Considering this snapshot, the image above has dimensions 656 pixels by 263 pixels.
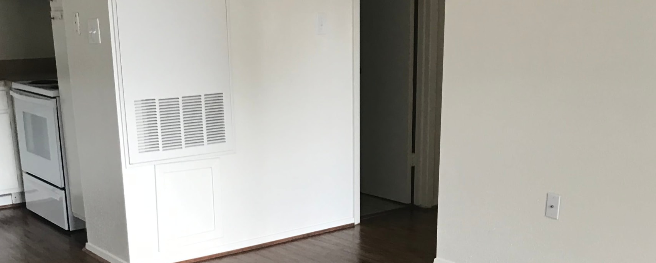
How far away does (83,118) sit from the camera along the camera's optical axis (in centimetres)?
311

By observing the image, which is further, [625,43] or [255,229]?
[255,229]

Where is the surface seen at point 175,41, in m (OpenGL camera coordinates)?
(-0.72, 0.42, -2.90)

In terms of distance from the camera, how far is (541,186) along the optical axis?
2588 millimetres

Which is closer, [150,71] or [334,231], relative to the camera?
[150,71]

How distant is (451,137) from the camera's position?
9.43 feet

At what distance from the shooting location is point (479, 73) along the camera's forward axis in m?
2.73

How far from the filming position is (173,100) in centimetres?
293

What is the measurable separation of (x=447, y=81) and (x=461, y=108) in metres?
0.14

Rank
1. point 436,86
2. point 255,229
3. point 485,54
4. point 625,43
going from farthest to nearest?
point 436,86 → point 255,229 → point 485,54 → point 625,43

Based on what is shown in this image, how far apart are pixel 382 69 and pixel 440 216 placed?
59.7 inches

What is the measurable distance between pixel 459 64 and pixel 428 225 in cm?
126

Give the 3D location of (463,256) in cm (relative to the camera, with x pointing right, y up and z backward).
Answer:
(64, -59, -291)

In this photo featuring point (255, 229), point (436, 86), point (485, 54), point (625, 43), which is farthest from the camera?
point (436, 86)

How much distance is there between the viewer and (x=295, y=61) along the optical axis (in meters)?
3.32

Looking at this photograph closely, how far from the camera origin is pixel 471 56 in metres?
2.74

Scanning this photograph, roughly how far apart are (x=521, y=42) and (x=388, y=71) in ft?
5.48

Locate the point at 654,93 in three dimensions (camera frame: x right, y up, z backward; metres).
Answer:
(1.18, 0.14, -2.25)

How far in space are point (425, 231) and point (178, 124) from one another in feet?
5.11

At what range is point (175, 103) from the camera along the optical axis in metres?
2.94

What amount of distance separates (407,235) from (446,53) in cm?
118

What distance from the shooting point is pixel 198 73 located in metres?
2.99

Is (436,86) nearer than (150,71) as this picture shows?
No
